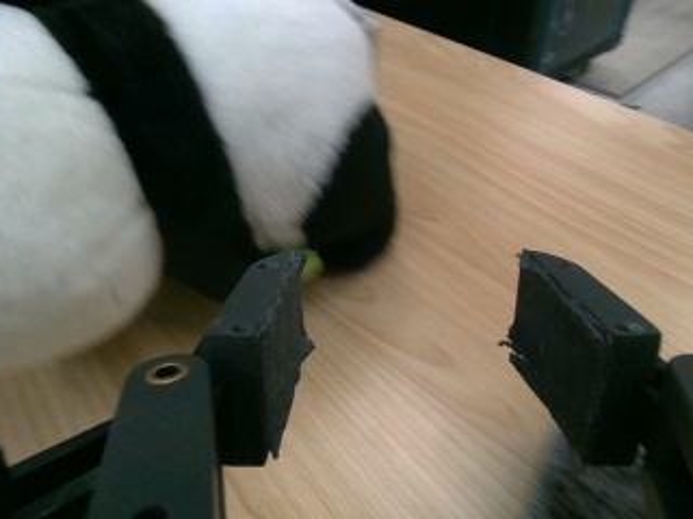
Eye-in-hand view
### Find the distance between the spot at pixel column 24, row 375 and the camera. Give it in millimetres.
about 219 millimetres

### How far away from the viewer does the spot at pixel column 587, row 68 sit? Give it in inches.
about 64.5 inches

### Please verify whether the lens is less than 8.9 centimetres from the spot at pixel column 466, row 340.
no

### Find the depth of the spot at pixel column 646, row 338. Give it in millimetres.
about 66 millimetres

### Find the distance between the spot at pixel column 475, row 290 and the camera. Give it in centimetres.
about 22.6 centimetres

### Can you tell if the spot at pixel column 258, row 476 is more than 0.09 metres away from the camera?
yes

